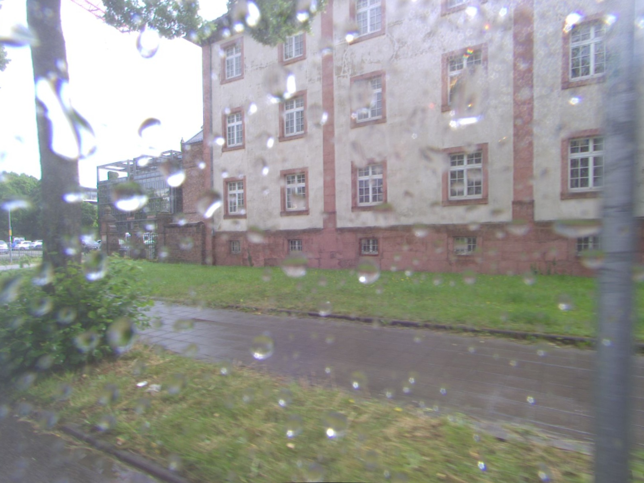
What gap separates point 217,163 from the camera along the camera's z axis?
818 inches

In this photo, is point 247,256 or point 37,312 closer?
point 37,312

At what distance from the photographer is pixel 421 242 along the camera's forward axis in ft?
48.8

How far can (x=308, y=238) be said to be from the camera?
1763 centimetres

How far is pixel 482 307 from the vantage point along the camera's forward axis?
21.2 feet

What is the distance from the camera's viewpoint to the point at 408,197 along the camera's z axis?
1518cm

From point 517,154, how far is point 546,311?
8.59 metres

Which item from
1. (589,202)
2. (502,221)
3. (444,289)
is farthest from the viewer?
(502,221)

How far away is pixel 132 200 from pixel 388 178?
76209 millimetres

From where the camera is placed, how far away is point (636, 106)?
1721mm

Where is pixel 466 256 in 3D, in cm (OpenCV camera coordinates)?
(511, 51, 1397)

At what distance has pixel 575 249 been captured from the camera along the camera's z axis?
40.1ft

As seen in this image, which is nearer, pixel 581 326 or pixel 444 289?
pixel 581 326

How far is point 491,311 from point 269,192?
14.1 metres

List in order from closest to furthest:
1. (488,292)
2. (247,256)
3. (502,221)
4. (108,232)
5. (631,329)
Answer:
(631,329)
(488,292)
(502,221)
(247,256)
(108,232)

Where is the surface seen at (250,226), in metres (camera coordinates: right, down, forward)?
(-3.56, -0.74, 19.59)

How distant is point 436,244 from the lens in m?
14.5

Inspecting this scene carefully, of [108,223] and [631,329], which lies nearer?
[631,329]

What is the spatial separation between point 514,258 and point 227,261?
13510mm

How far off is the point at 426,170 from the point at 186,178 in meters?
61.9

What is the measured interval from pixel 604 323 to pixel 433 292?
3.24 m

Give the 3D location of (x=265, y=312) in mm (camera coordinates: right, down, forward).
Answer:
(-1051, 1283, 7408)

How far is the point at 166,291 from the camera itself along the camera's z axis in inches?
398
